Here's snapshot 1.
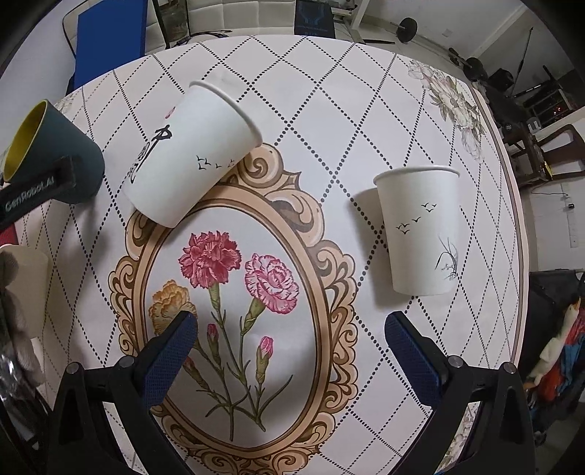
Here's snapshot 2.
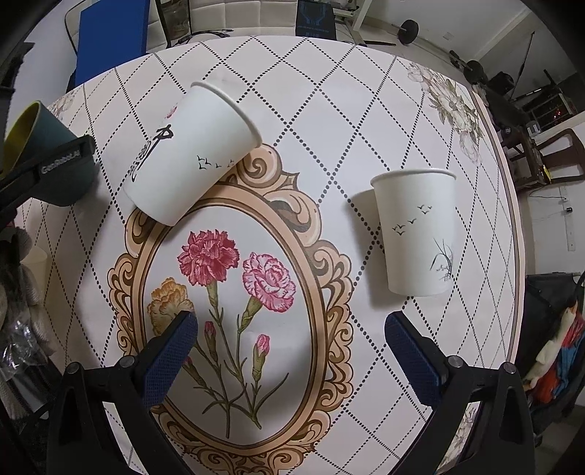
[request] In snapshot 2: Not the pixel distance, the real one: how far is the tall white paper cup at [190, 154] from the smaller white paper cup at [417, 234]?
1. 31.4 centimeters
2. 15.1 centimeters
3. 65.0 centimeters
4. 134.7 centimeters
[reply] 2.
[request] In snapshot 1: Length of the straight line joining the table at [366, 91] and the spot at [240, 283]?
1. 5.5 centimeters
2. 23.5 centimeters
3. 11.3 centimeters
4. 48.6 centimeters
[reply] 2.
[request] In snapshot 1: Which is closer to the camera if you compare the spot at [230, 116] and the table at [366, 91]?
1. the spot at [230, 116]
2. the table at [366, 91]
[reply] 1.
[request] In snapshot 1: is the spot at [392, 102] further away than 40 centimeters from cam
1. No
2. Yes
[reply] 1.
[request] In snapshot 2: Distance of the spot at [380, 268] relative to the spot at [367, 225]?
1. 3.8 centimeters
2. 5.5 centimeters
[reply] 1.
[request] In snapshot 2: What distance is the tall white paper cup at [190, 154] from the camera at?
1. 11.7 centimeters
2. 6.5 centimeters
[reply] 1.
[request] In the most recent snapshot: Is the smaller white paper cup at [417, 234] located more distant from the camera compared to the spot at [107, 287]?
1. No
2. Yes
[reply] 1.
